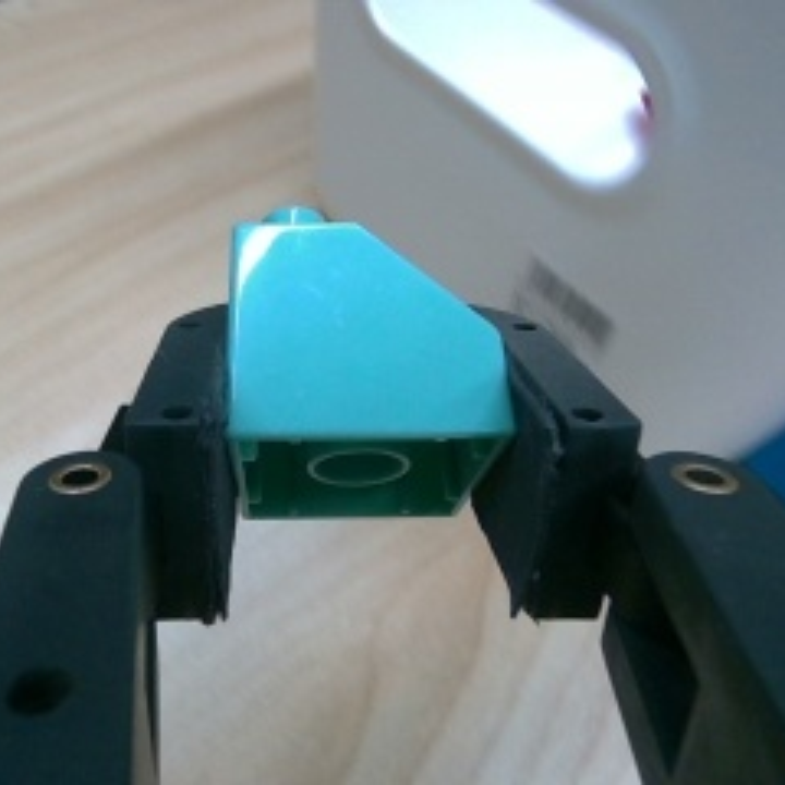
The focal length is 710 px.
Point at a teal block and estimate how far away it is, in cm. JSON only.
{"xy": [371, 420], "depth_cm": 7.5}
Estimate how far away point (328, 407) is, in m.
0.075
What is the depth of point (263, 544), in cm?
18.6
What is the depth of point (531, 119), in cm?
15.0
